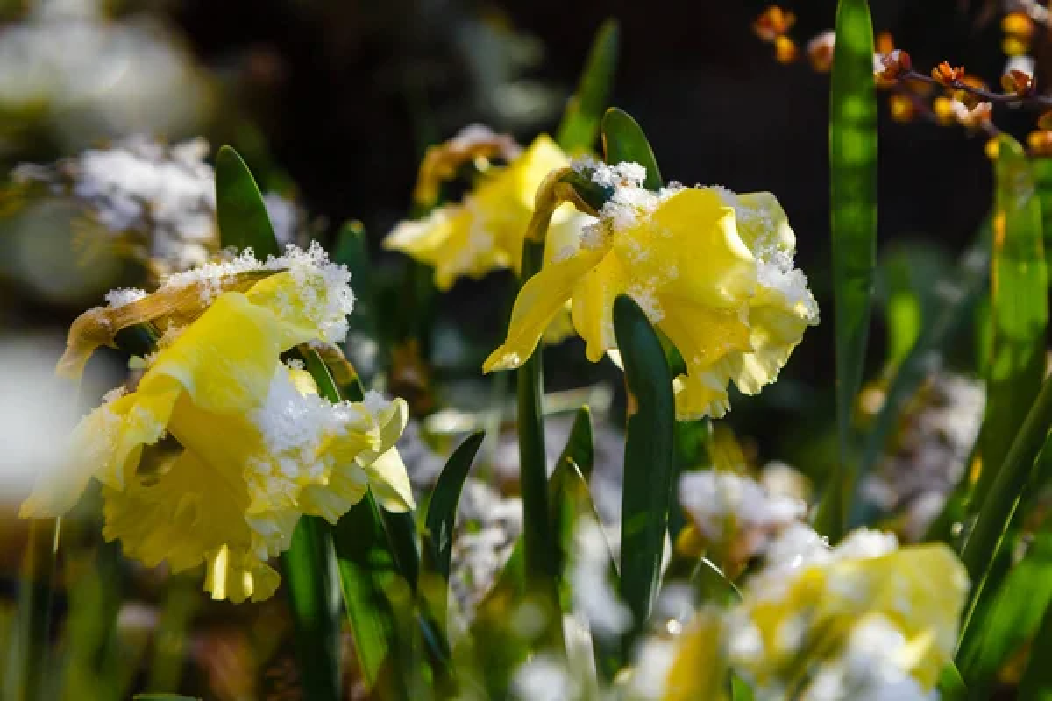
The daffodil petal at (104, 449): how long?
~42 millimetres

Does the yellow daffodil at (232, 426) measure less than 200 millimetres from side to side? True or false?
true

